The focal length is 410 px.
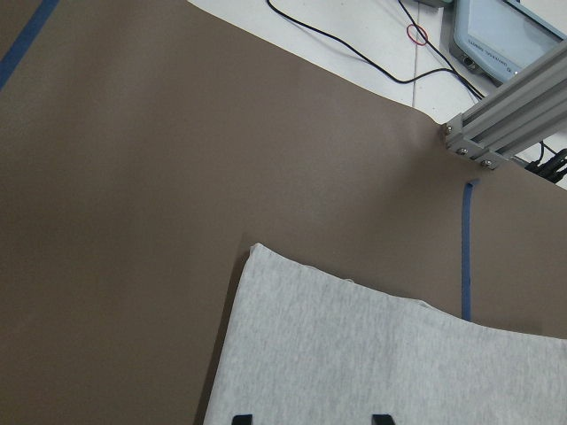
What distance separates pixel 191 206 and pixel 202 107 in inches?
3.38

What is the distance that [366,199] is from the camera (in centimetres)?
36.2

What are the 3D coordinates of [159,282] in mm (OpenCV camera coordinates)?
(-81, 44, 268)

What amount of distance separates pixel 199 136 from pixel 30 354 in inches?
7.14

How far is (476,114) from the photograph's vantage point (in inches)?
15.64

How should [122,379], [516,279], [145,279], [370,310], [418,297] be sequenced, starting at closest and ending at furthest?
[122,379]
[145,279]
[370,310]
[418,297]
[516,279]

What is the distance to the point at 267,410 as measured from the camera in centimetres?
26.4

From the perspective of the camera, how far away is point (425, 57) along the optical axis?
0.650 m

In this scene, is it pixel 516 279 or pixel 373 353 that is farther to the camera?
pixel 516 279

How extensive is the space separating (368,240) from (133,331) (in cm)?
19.5

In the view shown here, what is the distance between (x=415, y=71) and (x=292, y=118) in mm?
357

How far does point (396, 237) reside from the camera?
1.181 ft

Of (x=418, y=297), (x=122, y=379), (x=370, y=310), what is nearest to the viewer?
(x=122, y=379)

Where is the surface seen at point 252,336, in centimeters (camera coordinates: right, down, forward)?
(-2.1, 8.1, 27.6)

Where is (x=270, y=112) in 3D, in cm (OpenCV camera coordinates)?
(-1.1, -8.8, 35.3)

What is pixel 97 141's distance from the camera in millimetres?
285

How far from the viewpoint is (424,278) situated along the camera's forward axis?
357 millimetres

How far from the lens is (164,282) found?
0.270 m

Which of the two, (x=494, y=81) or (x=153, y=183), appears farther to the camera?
(x=494, y=81)

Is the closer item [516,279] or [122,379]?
[122,379]

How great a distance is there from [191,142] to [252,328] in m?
0.145

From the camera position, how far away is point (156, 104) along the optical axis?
0.312 m

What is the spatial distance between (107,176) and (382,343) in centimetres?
23.4
